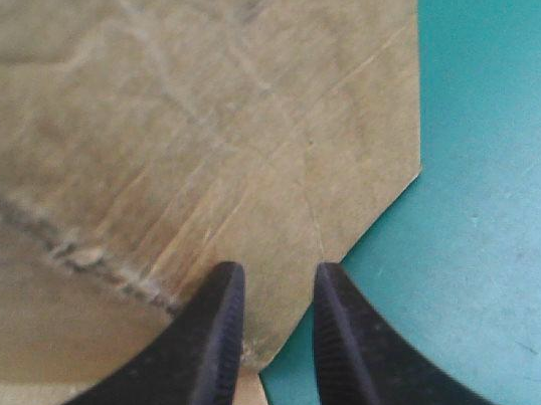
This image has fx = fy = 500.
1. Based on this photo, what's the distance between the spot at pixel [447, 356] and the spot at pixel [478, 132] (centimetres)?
9.1
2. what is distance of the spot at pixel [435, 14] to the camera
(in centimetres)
23.4
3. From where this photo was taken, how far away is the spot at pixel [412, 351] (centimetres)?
8.4
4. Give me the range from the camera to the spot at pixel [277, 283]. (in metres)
0.168
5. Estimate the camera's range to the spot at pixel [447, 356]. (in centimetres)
18.3
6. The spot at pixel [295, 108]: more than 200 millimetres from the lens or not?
no
